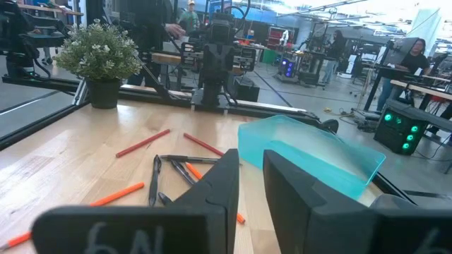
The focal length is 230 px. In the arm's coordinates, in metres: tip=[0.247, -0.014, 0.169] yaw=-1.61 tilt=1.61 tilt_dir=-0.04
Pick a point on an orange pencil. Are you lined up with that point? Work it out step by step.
Orange pencil: pixel (24, 237)
Where the gripper would land, going straight down: below the picture
Error right in the picture ≈ -0.044 m
Error up in the picture ≈ -0.071 m (as if seen from straight overhead; perspective puts the point's pixel above the landing spot)
Picture right, in the arm's axes = (cos(yaw), sin(yaw)) = (cos(-1.61), sin(-1.61)) = (-0.039, -0.999)
Picture up, in the arm's axes = (-sin(yaw), cos(yaw)) = (0.999, -0.039)
Move = error right × picture right + error up × picture up = -0.044 × (-0.039, -0.999) + (-0.071) × (0.999, -0.039) = (-0.069, 0.047) m
Goal = tip + move = (0.247, -0.014) + (-0.069, 0.047) = (0.178, 0.033) m
Distance to move = √((-0.069)² + 0.047²) = 0.083 m
Lined up (within 0.02 m)? 0.083 ≥ 0.02, so no
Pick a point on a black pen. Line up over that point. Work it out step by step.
Black pen: pixel (157, 162)
Where the gripper would land, going straight down: below the picture
Error right in the picture ≈ -0.111 m
Error up in the picture ≈ 0.286 m
Picture right, in the arm's axes = (cos(yaw), sin(yaw)) = (cos(-1.61), sin(-1.61)) = (-0.039, -0.999)
Picture up, in the arm's axes = (-sin(yaw), cos(yaw)) = (0.999, -0.039)
Move = error right × picture right + error up × picture up = -0.111 × (-0.039, -0.999) + 0.286 × (0.999, -0.039) = (0.290, 0.100) m
Goal = tip + move = (0.247, -0.014) + (0.290, 0.100) = (0.537, 0.086) m
Distance to move = √(0.290² + 0.100²) = 0.307 m
Lined up before the move (within 0.02 m)? 0.307 ≥ 0.02, so no
